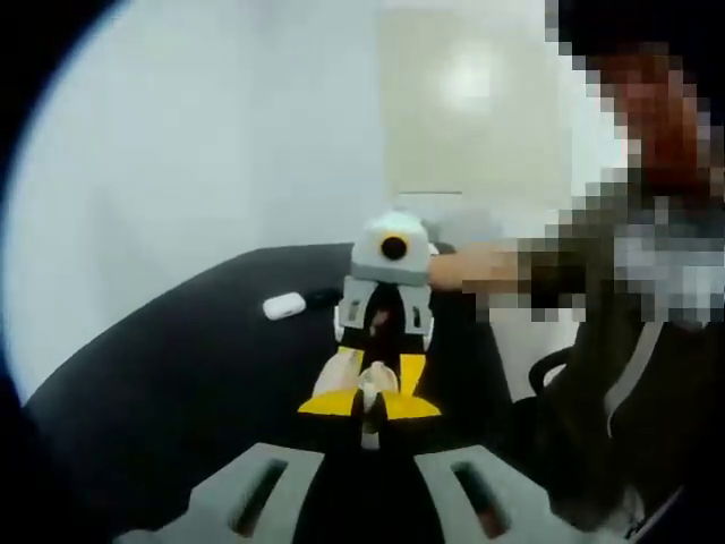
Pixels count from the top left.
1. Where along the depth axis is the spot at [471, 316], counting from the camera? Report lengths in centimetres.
27.8
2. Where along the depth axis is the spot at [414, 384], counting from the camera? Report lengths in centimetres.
16.3
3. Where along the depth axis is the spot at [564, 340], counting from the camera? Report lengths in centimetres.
66.8
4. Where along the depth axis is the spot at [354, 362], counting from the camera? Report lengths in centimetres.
15.7
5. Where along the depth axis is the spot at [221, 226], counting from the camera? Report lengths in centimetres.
63.1
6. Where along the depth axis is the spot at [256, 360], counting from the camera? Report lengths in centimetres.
22.0
